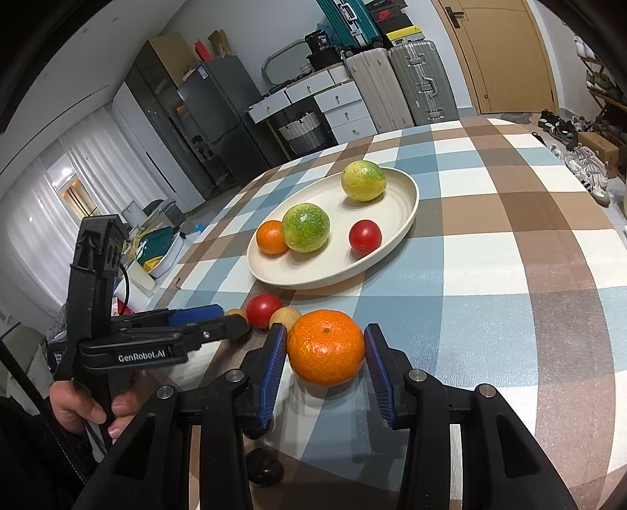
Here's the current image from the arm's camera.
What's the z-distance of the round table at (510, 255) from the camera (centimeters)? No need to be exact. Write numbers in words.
Fifteen centimetres
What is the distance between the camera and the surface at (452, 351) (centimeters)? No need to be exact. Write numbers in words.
Thirteen centimetres
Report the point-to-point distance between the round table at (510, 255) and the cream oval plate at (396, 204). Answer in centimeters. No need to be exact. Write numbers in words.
Thirteen centimetres
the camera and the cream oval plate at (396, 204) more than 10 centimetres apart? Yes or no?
Yes
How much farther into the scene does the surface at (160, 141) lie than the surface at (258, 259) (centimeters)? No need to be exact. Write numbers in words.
Two hundred one centimetres
